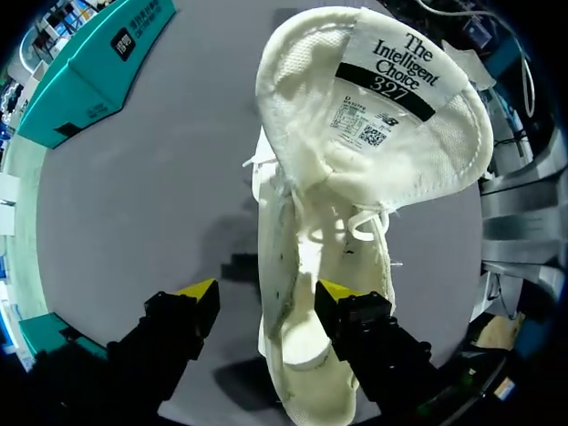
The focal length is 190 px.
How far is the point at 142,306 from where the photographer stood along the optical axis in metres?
0.169

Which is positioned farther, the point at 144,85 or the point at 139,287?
the point at 144,85

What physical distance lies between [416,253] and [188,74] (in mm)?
392

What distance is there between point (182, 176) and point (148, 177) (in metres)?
0.050

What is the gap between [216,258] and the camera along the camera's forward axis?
0.598 feet

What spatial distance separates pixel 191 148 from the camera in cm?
19.1

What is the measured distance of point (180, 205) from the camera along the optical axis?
0.184 meters

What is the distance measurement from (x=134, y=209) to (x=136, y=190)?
0.077 feet

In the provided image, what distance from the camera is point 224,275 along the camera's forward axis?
181 mm

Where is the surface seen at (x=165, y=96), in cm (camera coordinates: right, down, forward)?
(-16.4, -16.4, 19.6)

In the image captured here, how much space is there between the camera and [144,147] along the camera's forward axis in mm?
188

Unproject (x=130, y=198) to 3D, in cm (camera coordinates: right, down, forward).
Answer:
(-18.6, -1.8, 18.1)

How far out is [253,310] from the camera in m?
0.179

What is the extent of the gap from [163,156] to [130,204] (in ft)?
0.239

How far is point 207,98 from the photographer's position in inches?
7.81

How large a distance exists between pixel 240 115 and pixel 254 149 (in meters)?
0.049

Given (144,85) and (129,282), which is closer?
(129,282)

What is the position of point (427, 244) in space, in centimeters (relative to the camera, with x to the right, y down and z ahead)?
(18.5, 4.1, 19.6)

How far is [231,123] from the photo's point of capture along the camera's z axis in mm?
196

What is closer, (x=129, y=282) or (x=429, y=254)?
(x=129, y=282)

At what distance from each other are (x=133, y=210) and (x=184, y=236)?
0.266 feet
